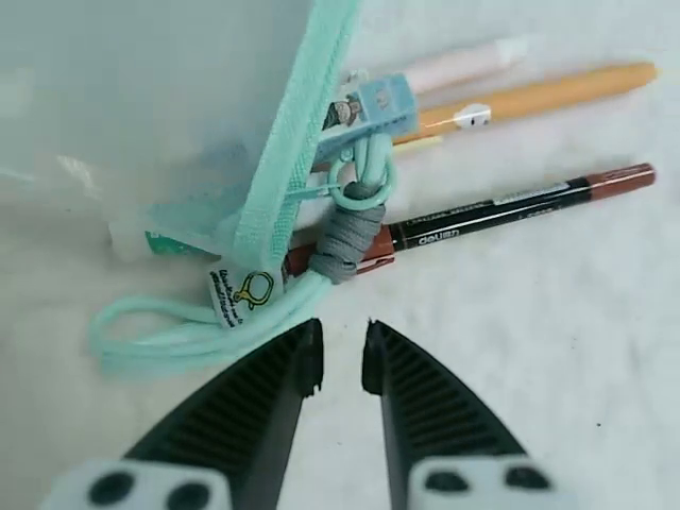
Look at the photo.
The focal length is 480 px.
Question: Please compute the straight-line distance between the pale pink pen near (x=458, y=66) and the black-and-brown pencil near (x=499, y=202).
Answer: around 5.2 centimeters

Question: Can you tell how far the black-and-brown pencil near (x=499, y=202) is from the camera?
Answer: around 17.5 centimeters

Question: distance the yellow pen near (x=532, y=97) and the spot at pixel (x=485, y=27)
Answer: around 3.4 centimeters

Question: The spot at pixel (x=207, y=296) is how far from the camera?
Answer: around 18.0 centimeters

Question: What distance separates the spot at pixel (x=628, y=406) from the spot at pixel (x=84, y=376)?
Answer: around 20.4 centimeters

